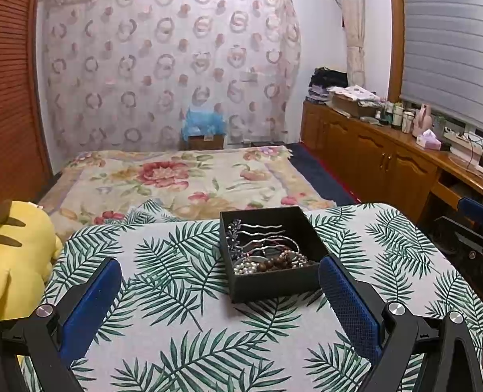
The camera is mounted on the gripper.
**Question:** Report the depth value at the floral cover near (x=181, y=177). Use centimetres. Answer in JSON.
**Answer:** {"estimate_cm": 119.2}

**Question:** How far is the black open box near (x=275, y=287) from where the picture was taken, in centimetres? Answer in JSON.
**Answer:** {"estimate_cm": 28.3}

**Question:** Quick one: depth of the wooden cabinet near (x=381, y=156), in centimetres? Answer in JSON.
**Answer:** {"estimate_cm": 142.1}

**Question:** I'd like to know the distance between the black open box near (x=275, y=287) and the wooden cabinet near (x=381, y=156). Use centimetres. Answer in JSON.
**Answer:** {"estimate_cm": 148.6}

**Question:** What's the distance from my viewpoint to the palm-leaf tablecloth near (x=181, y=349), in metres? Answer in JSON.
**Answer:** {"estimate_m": 0.226}

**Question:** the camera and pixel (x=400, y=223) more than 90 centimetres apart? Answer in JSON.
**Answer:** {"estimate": false}

